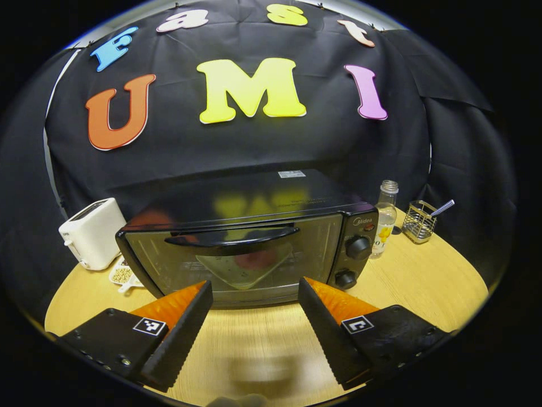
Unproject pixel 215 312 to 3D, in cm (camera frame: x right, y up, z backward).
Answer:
(-9.1, -21.0, -24.4)

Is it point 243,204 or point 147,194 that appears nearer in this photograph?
point 243,204

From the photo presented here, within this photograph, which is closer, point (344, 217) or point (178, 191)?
point (344, 217)

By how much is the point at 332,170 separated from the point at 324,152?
7.7cm

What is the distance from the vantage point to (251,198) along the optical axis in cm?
23.6

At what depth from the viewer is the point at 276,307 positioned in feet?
0.841

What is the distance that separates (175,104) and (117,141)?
0.250 meters

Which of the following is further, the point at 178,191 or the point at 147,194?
the point at 147,194

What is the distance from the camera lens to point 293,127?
1.712 feet

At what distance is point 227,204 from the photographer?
0.220 m

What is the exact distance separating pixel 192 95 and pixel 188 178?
312 millimetres

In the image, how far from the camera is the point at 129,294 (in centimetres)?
24.8

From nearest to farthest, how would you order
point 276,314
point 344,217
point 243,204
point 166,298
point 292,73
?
point 166,298
point 344,217
point 243,204
point 276,314
point 292,73

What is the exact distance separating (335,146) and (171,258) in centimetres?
58.8

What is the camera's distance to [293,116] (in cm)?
51.1

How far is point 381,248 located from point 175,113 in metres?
0.687

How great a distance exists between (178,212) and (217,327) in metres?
0.215

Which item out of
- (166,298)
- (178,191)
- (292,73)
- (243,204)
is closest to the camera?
(166,298)

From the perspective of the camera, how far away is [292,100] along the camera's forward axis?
49.3cm

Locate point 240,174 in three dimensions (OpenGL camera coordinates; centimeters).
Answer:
(-9.1, 10.1, -53.8)

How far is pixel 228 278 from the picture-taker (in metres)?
0.217

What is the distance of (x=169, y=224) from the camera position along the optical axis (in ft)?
0.582

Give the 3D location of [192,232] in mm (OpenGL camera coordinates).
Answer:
(-80, -34, -169)
